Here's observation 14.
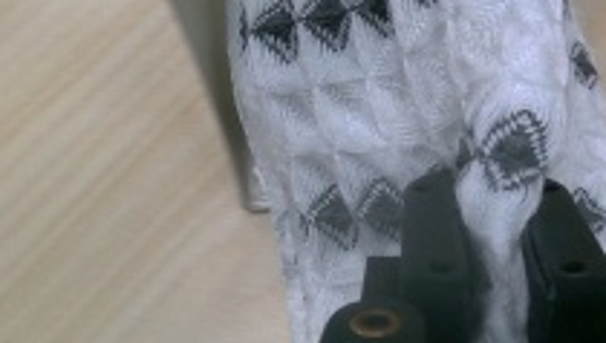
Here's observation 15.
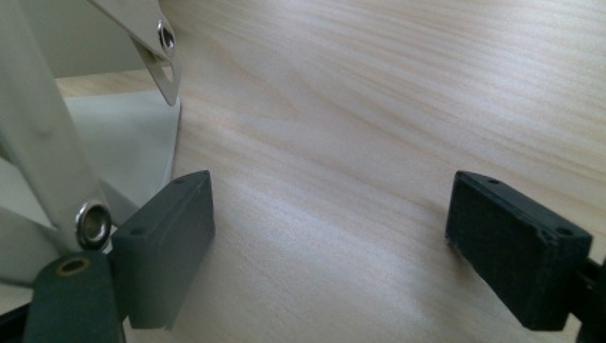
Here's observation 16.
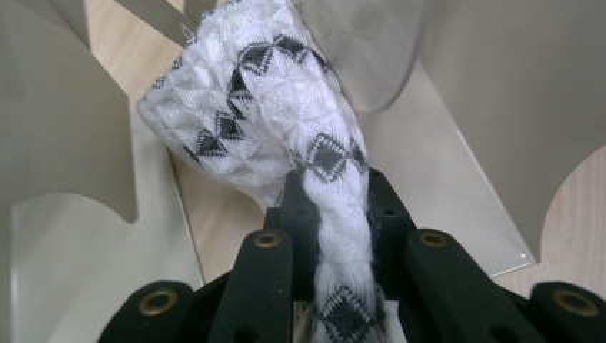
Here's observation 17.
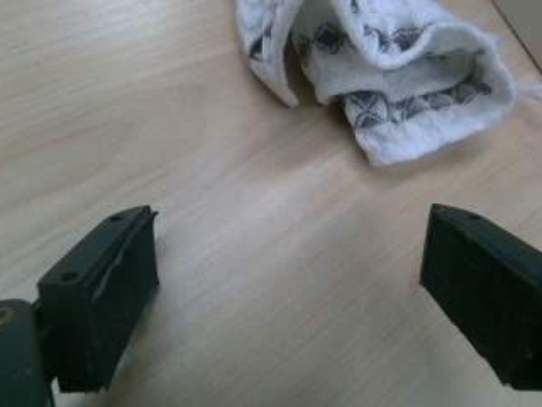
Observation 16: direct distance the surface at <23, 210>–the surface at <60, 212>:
2.1 cm
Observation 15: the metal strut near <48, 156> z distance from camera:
4.8 cm
